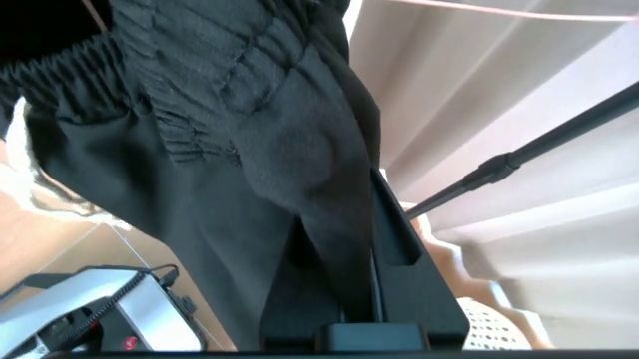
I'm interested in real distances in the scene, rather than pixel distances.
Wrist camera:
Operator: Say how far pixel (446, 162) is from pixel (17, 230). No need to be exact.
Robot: roughly 52 in
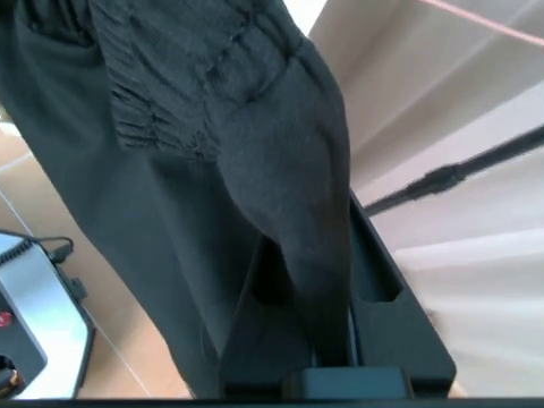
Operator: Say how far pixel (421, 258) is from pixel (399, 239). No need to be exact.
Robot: roughly 3 in
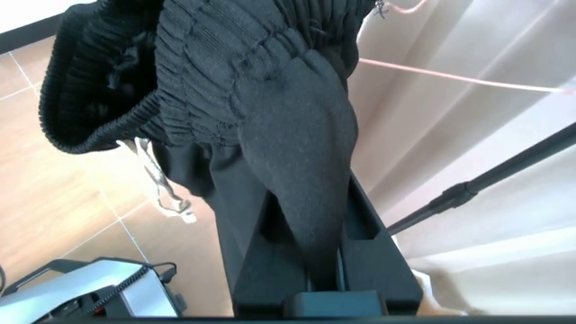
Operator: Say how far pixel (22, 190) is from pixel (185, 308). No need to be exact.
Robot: roughly 32 in
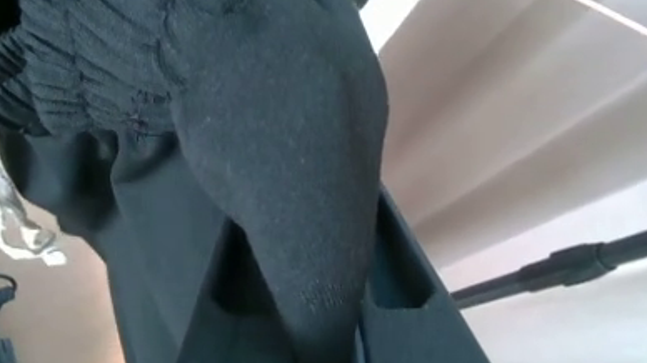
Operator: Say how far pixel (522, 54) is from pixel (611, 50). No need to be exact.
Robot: roughly 4 in
